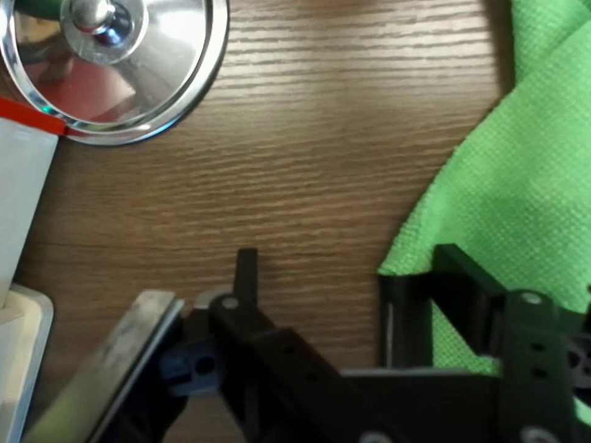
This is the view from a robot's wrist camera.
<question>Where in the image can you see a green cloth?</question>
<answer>column 550, row 160</answer>
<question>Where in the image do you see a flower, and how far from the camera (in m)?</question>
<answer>flower not visible</answer>
